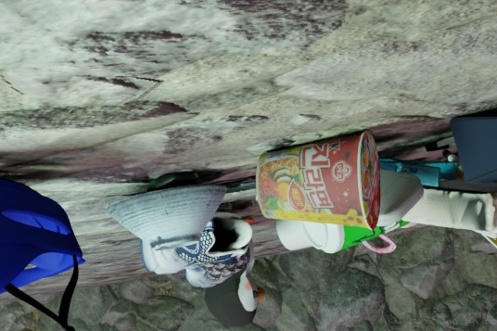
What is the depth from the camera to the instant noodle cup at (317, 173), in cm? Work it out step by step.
Opposite edges: (255, 179), (380, 179)
Real size across the line of sight ~ 12.6 cm
Size in pixels = 380 - 255 = 125 px
Focal length ~ 850 px
Depth = focal length * real size / size in pixels = 850 * 12.6 / 125 = 85.7 cm
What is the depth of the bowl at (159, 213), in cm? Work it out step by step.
Opposite edges: (107, 210), (226, 191)
Real size across the line of sight ~ 13.5 cm
Size in pixels = sqrt((226 - 107)**2 + (210 - 191)**2) = 121 px
Depth = focal length * real size / size in pixels = 850 * 13.5 / 121 = 94.8 cm
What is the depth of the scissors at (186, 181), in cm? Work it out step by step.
Opposite edges: (146, 183), (255, 182)
Real size across the line of sight ~ 12.6 cm
Size in pixels = sqrt((255 - 146)**2 + (183 - 182)**2) = 109 px
Depth = focal length * real size / size in pixels = 850 * 12.6 / 109 = 98.3 cm
